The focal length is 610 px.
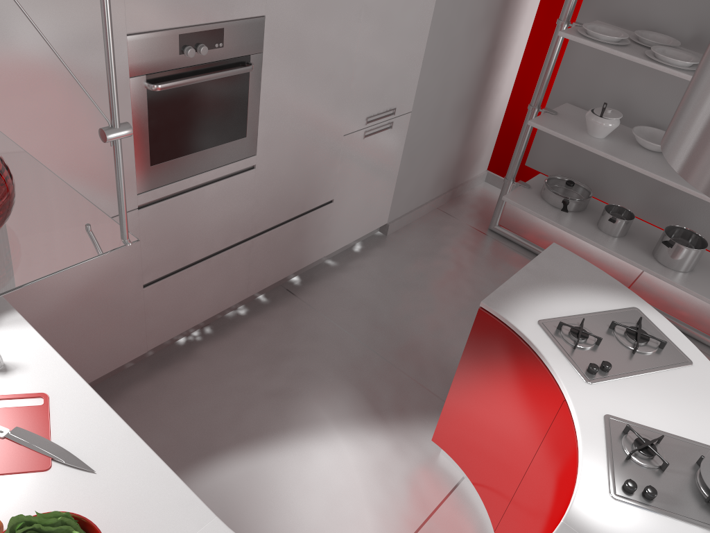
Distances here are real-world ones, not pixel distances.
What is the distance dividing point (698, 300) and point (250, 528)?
3225 millimetres

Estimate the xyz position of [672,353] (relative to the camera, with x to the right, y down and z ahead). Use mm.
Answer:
(1090, 298, 2107)

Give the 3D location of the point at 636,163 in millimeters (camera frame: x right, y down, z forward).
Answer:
(1512, -552, 3298)

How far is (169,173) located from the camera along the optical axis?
239 cm

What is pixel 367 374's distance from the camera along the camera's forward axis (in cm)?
303

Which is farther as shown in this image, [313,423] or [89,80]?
[313,423]

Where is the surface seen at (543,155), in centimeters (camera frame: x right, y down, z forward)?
(129, -76, 420)

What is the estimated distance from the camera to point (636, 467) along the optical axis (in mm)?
1686

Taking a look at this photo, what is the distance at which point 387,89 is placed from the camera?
3251 millimetres

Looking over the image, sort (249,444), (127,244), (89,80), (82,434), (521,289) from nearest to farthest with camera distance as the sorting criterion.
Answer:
(127,244) → (82,434) → (89,80) → (521,289) → (249,444)

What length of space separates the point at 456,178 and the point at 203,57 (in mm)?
2617

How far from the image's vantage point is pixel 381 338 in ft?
10.7

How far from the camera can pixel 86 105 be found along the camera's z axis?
198cm

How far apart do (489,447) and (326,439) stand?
717 millimetres

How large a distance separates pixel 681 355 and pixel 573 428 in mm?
584

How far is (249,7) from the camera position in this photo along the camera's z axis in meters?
2.29

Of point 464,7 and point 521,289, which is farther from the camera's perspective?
point 464,7

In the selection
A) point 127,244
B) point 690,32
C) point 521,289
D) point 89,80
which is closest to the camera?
point 127,244

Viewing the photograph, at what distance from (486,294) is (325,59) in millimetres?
1721

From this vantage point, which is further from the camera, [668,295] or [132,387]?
[668,295]

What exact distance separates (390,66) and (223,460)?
206 cm

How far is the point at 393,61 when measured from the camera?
10.4 feet

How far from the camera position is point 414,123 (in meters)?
3.64
